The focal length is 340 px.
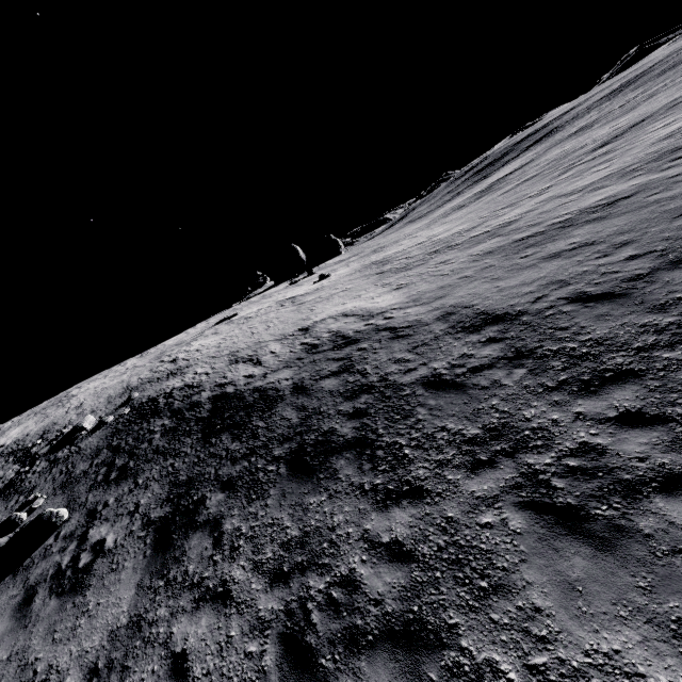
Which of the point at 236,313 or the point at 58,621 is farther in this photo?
the point at 236,313

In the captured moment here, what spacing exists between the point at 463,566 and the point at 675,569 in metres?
2.22

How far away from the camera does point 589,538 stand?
4113 mm

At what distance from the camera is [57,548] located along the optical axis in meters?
10.6

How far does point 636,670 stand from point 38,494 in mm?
19274

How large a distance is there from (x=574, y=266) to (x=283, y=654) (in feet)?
37.4

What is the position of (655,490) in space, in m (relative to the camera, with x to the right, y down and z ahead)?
(3.85, 1.83, 4.16)

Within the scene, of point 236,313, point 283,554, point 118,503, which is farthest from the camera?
point 236,313

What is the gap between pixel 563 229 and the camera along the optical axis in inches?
516

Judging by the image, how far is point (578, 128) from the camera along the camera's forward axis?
43562mm

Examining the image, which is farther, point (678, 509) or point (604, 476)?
point (604, 476)

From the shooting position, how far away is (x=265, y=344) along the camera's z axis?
1941 centimetres

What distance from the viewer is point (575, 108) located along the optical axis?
6256 cm

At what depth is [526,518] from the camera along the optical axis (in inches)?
185

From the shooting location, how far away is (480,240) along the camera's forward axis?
1859 centimetres

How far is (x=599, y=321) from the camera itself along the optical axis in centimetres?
736

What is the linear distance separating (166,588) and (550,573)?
24.6ft

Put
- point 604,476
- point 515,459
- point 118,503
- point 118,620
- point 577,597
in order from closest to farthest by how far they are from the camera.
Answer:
point 577,597, point 604,476, point 515,459, point 118,620, point 118,503

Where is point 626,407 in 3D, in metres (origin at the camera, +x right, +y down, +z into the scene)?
(4.44, 1.04, 5.31)

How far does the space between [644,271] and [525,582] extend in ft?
25.3

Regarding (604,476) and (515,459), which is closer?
(604,476)

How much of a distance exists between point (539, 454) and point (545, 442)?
0.25 meters

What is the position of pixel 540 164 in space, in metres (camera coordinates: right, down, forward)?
(20.67, -18.25, 35.28)
